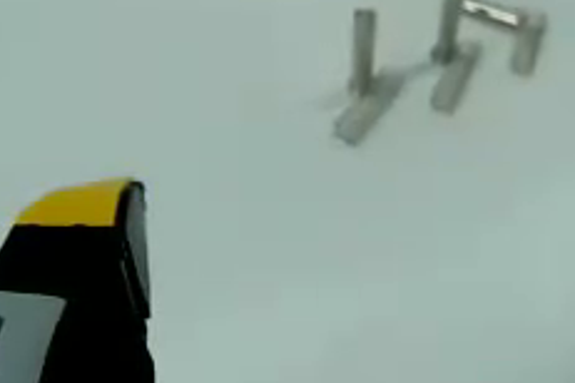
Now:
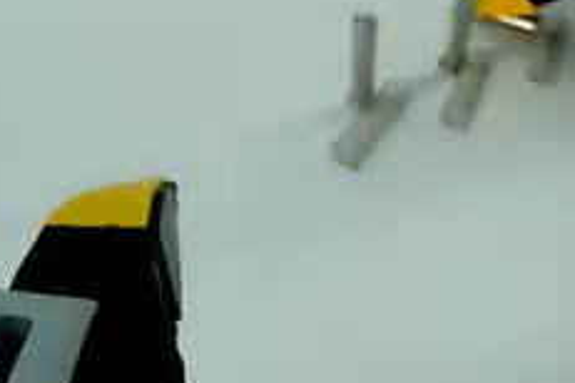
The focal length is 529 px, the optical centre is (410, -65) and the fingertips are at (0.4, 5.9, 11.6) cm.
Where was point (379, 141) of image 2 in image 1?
[375, 124]
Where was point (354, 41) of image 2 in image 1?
[354, 32]
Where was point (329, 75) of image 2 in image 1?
[330, 63]
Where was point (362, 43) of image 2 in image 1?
[361, 34]
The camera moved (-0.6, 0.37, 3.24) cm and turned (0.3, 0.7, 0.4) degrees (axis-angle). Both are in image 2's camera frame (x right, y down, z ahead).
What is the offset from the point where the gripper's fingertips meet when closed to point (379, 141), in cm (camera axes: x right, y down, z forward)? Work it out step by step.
Match in image 1: (375, 124)
Lens distortion: too large to triangulate
Estimated depth ≈ 24.7 cm
Right of the camera ≈ -1.6 cm
Down from the camera ≈ 10.2 cm
From the fingertips = (right, down, depth) - fingertips = (-1.6, 10.2, 24.7) - (0.4, 5.9, 11.6) = (-2.0, 4.3, 13.1) cm
Would closing now pinch that exact spot? no
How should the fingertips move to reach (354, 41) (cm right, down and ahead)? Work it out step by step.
Match in image 1: (354, 32)
Lens distortion: small
Corrected for the turn = (354, 32) rotated by (-0.3, -0.7, -0.4) degrees = (348, 35)
Disparity in x = 348 - 354 = -6 px, too small to triangulate
Estimated depth ≈ 24.1 cm
Right of the camera = (x - centre x) · depth / focal length = (354 - 410) · 24.1 / 529 = -2.6 cm
Down from the camera = (y - centre y) · depth / focal length = (41 - (-65)) · 24.1 / 529 = 4.8 cm
From the fingertips = (right, down, depth) - fingertips = (-2.6, 4.8, 24.1) - (0.4, 5.9, 11.6) = (-3.0, -1.1, 12.5) cm
Would closing now pinch that exact spot? no
